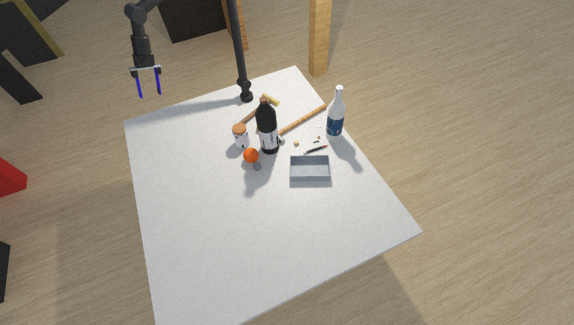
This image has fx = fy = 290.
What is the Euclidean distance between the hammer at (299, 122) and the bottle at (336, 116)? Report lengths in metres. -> 0.25
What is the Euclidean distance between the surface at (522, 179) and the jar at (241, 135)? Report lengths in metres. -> 1.97
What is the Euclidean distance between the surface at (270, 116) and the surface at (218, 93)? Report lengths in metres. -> 0.59
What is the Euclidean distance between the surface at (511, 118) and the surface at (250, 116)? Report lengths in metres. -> 2.16
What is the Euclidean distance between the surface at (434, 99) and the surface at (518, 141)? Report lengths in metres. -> 0.68
